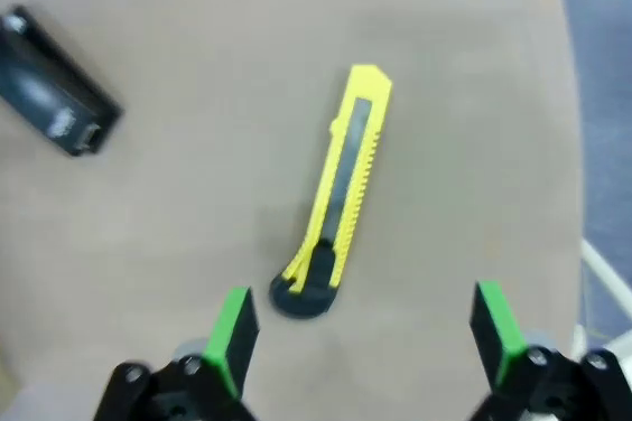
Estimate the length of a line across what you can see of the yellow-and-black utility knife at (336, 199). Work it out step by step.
Actual size ~ 14.6 cm
Edge pixels: (293, 317), (383, 73)
Size in the image = sqrt((383 - 293)**2 + (317 - 73)**2) = 260 px
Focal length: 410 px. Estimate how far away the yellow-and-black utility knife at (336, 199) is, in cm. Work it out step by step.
Distance from the camera = focal length * actual size / size in the image = 410 * 14.6 / 260 = 23.0 cm
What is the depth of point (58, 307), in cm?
21.6
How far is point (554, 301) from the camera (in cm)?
25.3
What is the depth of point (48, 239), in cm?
20.7
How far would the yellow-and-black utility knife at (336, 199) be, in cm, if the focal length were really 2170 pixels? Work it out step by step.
Distance from the camera = focal length * actual size / size in the image = 2170 * 14.6 / 260 = 121.9 cm
